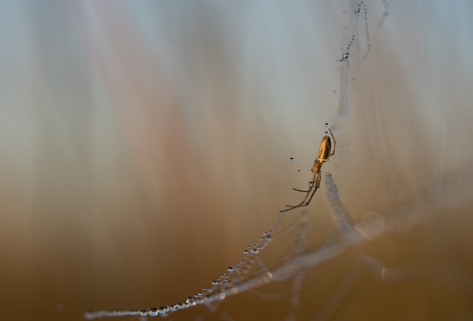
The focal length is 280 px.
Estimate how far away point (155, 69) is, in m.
0.08
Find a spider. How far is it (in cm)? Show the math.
Location: (316, 171)
Edges: (298, 207), (332, 134)
Apparent size = sqrt((332 - 298)^2 + (207 - 134)^2) = 81 px
Real size: about 1.5 cm
Distance from the camera = focal length * real size / apparent size = 280 * 1.5 / 81 = 5.2 cm
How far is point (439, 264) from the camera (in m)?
0.06
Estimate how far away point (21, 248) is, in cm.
7.7
